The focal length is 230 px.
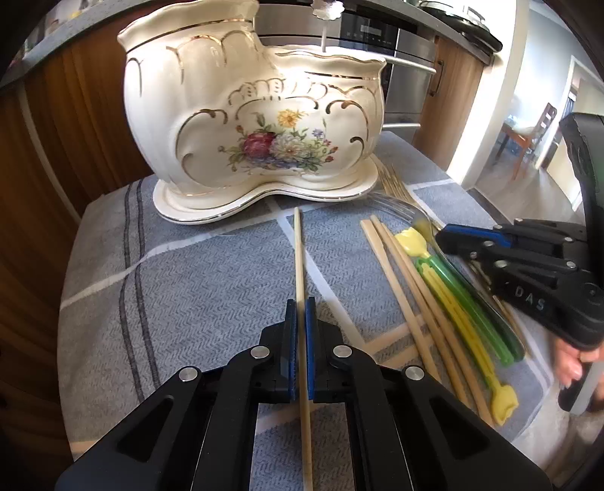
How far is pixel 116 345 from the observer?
103 mm

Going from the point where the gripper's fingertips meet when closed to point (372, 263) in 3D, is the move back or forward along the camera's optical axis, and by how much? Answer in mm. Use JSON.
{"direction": "forward", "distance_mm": 24}

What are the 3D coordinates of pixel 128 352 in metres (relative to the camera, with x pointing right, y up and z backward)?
(-0.106, -0.063, -0.102)

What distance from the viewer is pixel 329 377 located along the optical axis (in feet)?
0.221

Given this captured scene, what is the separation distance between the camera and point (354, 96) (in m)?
0.107

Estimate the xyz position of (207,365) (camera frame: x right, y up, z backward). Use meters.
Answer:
(-0.051, -0.063, -0.107)

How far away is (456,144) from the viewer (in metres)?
0.902

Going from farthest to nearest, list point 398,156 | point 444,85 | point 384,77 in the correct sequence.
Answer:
point 444,85
point 384,77
point 398,156

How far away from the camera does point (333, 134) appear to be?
0.121 meters

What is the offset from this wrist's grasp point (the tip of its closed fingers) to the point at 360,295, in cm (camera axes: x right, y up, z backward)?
(3.6, 0.6, -0.8)

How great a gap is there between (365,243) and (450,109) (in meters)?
0.961

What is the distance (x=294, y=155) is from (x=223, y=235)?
0.076m

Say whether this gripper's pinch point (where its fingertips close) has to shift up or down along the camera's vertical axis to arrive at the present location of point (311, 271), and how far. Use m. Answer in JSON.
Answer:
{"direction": "up", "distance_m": 0.021}

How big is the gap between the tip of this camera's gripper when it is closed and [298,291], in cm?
1.2

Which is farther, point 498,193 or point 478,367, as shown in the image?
point 498,193

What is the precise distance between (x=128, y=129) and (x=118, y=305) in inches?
15.33

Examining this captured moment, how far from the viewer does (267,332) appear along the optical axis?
94mm

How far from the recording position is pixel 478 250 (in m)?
0.121

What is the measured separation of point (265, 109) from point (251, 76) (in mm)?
21

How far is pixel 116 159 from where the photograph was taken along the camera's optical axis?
33.5 centimetres

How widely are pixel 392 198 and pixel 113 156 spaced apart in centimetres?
49.9

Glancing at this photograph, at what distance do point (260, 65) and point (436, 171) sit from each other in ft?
0.775

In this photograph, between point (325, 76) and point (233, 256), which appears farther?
point (233, 256)

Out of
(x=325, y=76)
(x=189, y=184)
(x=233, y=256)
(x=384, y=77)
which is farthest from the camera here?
(x=384, y=77)

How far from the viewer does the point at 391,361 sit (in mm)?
113

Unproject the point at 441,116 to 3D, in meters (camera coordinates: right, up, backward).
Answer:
(0.558, 0.532, -0.695)

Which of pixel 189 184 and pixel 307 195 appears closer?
pixel 189 184
